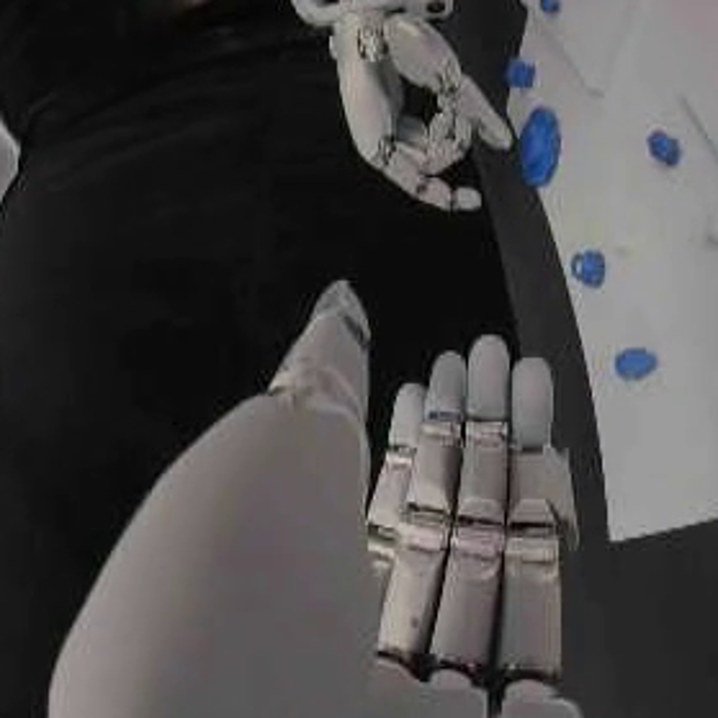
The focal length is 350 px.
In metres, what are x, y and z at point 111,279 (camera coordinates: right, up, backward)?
(-0.633, 0.198, -0.774)

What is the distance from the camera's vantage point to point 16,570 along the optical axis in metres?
0.460

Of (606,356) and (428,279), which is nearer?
(606,356)

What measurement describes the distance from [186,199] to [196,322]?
35.6 centimetres

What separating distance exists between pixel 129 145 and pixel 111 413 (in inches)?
33.61

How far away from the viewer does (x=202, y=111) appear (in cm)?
105.0

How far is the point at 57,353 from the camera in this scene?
685 mm

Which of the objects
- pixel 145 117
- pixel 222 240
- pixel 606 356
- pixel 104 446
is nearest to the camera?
pixel 606 356

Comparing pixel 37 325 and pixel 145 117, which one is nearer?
pixel 37 325

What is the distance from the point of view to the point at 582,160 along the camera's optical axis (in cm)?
24.8

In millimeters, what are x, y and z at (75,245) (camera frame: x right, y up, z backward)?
(-832, 323, -834)

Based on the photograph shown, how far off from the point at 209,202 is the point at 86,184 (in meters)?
0.569

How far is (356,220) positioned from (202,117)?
68.3 cm

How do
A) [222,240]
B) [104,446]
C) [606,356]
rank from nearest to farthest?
[606,356] → [104,446] → [222,240]

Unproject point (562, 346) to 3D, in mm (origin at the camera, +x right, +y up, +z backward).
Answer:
(201, 18, -323)

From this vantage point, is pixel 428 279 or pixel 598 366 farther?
pixel 428 279

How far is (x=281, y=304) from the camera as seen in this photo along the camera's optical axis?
2.393 ft

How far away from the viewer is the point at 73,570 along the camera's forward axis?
0.488 meters

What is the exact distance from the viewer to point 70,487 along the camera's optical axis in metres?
0.555

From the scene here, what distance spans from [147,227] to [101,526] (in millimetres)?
644

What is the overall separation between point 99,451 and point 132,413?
103mm

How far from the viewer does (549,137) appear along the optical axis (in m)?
0.288

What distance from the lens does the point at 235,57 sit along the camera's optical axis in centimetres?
120.2
